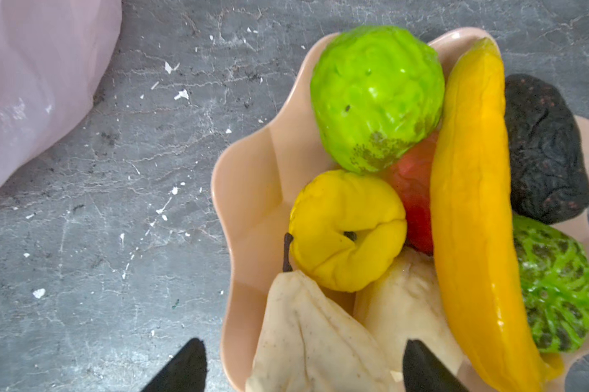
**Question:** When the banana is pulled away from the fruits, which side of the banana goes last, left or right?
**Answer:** Left.

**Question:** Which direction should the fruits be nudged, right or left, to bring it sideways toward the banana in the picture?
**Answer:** Right.

